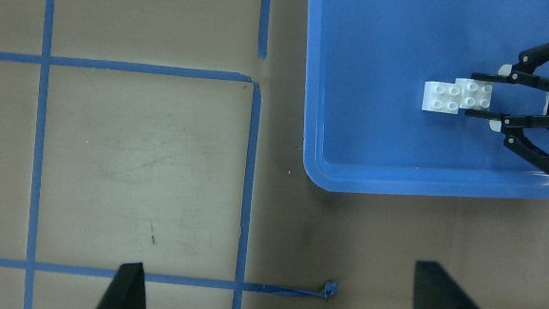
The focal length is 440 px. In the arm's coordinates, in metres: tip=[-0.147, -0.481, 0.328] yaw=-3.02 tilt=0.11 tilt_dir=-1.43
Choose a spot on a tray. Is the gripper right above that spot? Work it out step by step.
Tray: at (369, 116)
Going straight down, the gripper lands at: (262, 158)
Gap right in the image ≈ 0.120 m
Gap up in the image ≈ 0.046 m
Image right, in the arm's axes = (cos(yaw), sin(yaw)) = (cos(-3.02), sin(-3.02)) = (-0.993, -0.121)
Image up, in the arm's axes = (-sin(yaw), cos(yaw)) = (0.121, -0.993)
Move = gap right × image right + gap up × image up = 0.120 × (-0.993, -0.121) + 0.046 × (0.121, -0.993) = (-0.114, -0.060) m
New position = tip + move = (-0.147, -0.481) + (-0.114, -0.060) = (-0.261, -0.541) m
Length of the move = √((-0.114)² + (-0.060)²) = 0.129 m
Lined up (within 0.02 m)? 0.129 ≥ 0.02, so no
